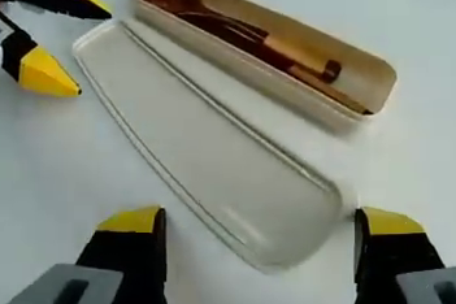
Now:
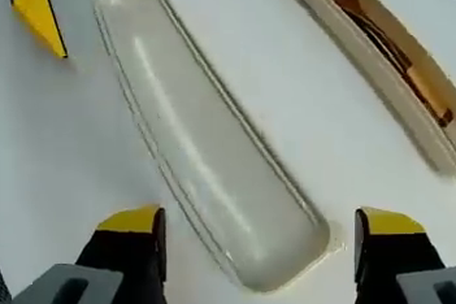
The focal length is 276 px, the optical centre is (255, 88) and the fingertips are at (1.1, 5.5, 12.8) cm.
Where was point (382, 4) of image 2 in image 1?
out of view
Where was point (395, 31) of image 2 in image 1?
[243, 11]
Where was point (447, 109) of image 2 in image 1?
[329, 61]
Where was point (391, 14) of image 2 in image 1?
out of view
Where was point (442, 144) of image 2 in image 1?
[322, 102]
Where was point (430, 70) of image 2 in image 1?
[298, 32]
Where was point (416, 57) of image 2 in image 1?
[275, 26]
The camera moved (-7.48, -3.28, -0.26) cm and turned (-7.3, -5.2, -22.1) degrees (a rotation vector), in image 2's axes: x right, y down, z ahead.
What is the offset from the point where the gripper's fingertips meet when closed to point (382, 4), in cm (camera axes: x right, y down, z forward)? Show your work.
In image 1: out of view, so can't triangulate
Depth by eye ~ 20.5 cm
Right of the camera ~ 10.6 cm
Down from the camera ~ -7.0 cm
Offset = (right, down, depth) - fingertips = (10.6, -7.0, 20.5) - (1.1, 5.5, 12.8) = (9.5, -12.5, 7.7) cm
Is that point where the fingertips would close? no
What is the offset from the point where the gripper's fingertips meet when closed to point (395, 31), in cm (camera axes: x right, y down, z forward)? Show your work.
In image 1: (243, 11)
Lens distortion: too large to triangulate
Depth by eye ~ 19.8 cm
Right of the camera ~ 11.3 cm
Down from the camera ~ -4.5 cm
Offset = (right, down, depth) - fingertips = (11.3, -4.5, 19.8) - (1.1, 5.5, 12.8) = (10.2, -10.0, 7.0) cm
Is that point where the fingertips would close? no
